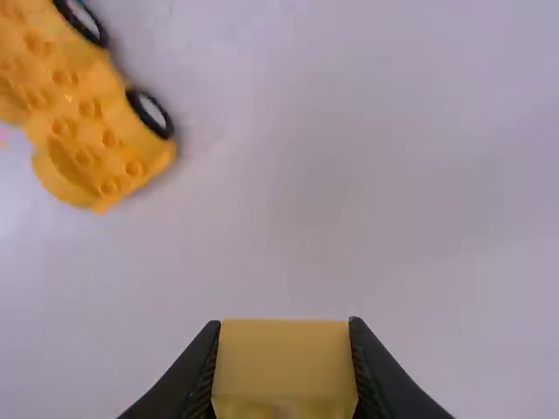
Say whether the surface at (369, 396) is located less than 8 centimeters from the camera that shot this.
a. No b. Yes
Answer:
b
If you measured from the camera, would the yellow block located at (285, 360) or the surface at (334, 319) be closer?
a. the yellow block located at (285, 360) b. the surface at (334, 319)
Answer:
a
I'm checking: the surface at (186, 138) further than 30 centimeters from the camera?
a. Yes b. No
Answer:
b
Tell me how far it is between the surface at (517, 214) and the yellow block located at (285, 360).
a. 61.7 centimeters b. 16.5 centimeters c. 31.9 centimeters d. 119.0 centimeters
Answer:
b
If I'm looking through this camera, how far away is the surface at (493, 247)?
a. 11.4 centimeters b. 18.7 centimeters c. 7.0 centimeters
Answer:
b
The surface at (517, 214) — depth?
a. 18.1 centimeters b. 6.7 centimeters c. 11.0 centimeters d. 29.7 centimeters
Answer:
a
